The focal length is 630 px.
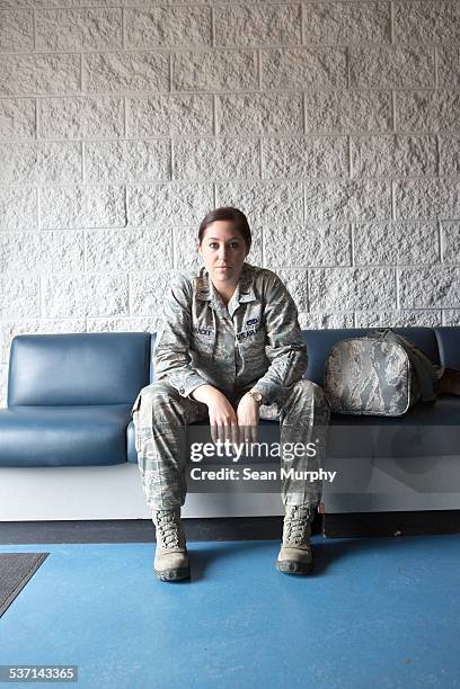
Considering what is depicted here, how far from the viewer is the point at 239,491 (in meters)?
2.04

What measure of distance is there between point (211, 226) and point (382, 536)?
1.16 m

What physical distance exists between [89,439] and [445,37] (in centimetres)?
240

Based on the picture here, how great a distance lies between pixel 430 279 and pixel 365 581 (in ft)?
5.31

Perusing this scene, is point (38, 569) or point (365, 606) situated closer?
point (365, 606)

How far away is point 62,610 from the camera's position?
1.55 m

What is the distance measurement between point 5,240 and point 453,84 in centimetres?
217

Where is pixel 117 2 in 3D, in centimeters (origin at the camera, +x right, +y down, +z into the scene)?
(-51, -157, 290)

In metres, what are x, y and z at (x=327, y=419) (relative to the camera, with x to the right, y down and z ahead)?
(0.30, 0.23, 1.95)

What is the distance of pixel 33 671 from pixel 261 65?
2579 millimetres

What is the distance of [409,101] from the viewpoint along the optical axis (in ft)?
9.50

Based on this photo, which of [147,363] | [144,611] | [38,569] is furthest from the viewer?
[147,363]

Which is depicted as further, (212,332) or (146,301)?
(146,301)

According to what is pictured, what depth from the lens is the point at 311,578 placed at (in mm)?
1729

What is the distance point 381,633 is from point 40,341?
72.7 inches

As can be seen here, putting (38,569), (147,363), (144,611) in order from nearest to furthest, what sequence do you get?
(144,611), (38,569), (147,363)

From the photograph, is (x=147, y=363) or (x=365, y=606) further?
(x=147, y=363)

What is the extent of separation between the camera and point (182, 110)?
2895 mm

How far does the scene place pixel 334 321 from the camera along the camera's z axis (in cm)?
291

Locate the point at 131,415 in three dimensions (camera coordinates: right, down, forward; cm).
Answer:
(-33, 24, 215)

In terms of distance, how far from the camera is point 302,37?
2898mm

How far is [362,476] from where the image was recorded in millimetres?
2043

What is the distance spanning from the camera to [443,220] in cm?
290
